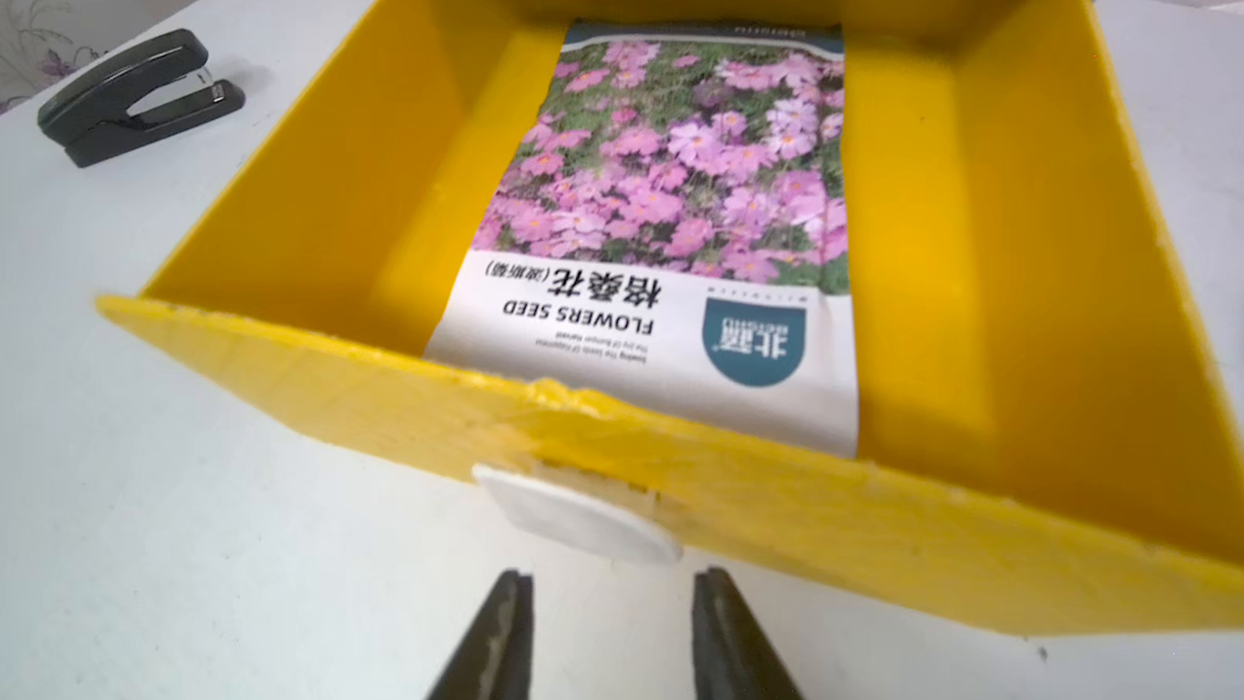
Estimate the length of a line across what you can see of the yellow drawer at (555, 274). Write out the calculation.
Physical span ≈ 18.7 cm
Endpoints: (162, 268), (1182, 285)
Apparent span = √((1182 - 162)² + (285 - 268)²) = 1020 px
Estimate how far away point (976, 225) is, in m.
0.160
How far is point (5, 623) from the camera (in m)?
0.193
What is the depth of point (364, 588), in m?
0.191
